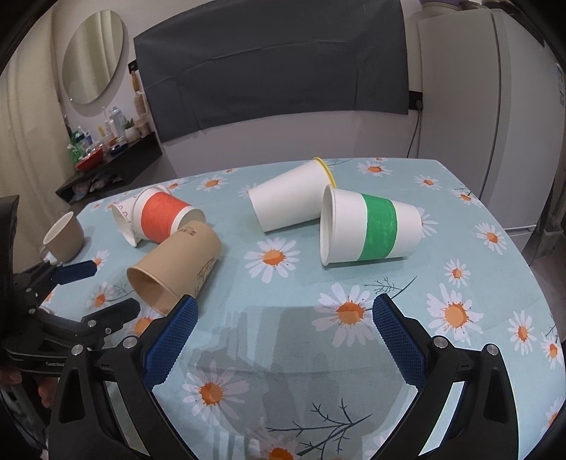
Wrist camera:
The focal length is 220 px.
Query: How far back from the lens is point [317, 379]? No need to be exact. Spell it out.
Result: Five inches
Query: need distance point [122, 180] to point [184, 104]
No need to be exact. Spell it out.
Result: Seventeen inches
Query: is point [122, 180] nearer to camera compared to point [374, 246]
True or false?
Result: False
